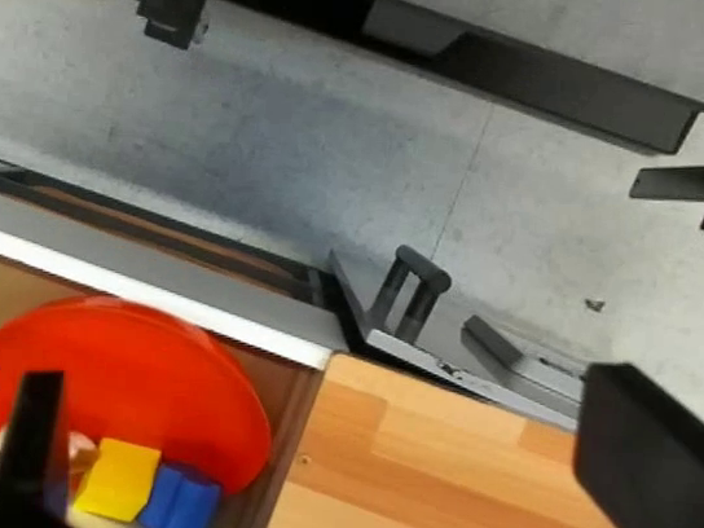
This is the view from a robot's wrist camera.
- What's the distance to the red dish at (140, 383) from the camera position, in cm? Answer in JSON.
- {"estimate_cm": 57.9}
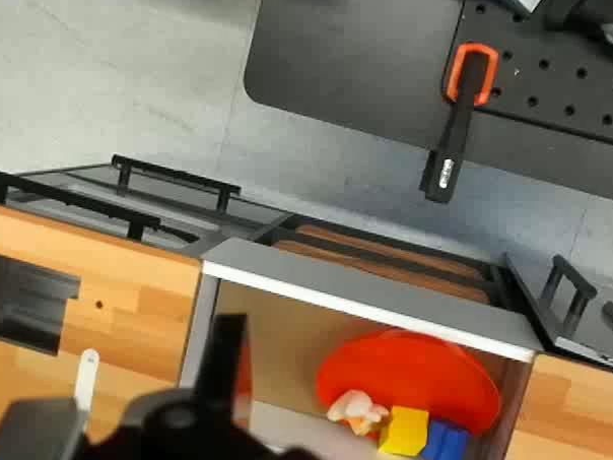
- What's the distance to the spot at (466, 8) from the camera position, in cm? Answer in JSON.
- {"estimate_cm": 53.5}
